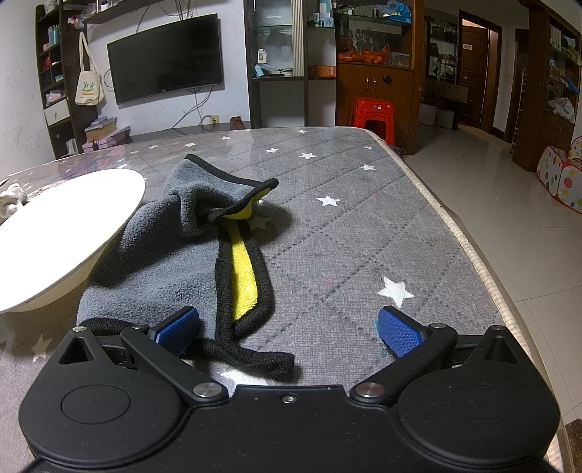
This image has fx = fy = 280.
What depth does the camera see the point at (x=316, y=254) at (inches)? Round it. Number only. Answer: 8
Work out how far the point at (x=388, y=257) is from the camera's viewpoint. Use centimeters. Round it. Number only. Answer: 21
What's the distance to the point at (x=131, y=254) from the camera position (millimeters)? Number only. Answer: 170
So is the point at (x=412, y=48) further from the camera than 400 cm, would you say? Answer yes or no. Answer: no
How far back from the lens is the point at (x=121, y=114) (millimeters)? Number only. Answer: 2110
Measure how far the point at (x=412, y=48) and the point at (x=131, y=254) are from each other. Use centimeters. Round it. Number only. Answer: 262
